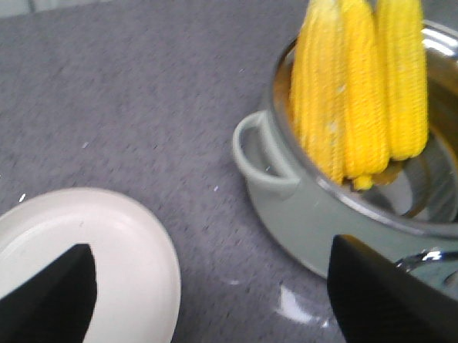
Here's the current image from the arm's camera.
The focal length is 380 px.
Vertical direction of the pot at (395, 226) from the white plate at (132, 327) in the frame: up
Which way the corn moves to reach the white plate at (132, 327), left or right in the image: left.
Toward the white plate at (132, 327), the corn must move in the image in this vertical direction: down.
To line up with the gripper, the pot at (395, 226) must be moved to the left in this image.
